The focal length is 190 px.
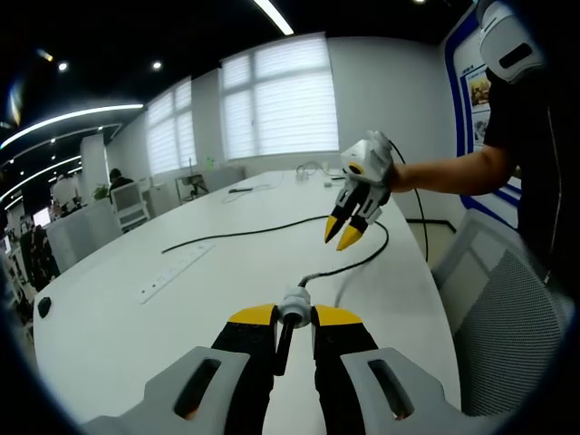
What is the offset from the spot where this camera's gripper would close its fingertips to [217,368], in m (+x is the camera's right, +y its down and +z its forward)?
(-0.031, -0.004, -0.065)

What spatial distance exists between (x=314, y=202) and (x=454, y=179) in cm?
64.5

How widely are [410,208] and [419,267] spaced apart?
2401 mm

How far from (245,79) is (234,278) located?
3098mm

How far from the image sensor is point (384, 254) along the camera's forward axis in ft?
1.410

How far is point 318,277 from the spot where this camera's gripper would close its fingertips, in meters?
0.273

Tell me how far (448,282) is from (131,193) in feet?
10.099

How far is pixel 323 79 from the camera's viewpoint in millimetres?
2060

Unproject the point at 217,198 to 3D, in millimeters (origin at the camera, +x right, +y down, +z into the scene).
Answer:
(-496, -138, 1175)

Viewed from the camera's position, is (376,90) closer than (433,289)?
No

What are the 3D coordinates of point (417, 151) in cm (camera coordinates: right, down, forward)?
(160.7, -87.5, 200.2)

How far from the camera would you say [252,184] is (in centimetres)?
149.6

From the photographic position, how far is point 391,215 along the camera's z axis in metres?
0.657

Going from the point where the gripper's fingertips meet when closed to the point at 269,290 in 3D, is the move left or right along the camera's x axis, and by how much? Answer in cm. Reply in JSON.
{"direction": "left", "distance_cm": 5.0}

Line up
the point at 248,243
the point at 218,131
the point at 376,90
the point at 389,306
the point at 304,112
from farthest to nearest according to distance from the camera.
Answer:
the point at 218,131 → the point at 304,112 → the point at 376,90 → the point at 248,243 → the point at 389,306

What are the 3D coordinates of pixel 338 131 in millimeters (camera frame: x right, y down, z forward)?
(590, -1144, 2282)

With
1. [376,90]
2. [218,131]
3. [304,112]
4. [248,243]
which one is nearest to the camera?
[248,243]

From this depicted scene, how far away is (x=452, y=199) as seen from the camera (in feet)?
6.505

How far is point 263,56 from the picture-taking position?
212.3 cm

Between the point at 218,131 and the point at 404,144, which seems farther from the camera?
the point at 218,131

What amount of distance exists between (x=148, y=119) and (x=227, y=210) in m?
4.759

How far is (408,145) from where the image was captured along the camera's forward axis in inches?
79.58

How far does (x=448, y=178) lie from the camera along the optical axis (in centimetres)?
27.8

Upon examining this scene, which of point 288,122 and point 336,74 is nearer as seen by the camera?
point 336,74

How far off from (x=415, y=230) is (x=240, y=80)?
341.4 cm

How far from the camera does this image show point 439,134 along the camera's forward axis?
178.1cm

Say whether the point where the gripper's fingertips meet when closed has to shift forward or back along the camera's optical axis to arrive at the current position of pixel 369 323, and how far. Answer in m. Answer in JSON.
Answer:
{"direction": "forward", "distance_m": 0.135}
